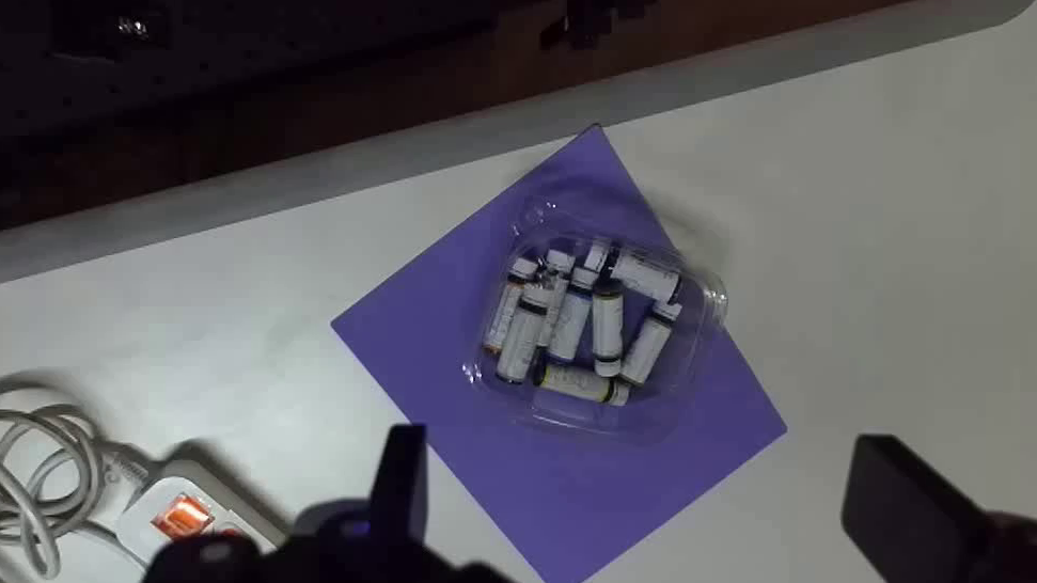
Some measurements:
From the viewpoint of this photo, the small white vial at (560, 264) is 601 mm away.
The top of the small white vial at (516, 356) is 38 mm above the table.
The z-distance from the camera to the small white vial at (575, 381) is 635 mm.
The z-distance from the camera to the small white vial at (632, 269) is 606 mm.
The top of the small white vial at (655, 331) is 31 mm above the table.
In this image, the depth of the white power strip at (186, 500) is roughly 594 mm.
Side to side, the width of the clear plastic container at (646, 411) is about 193 mm.
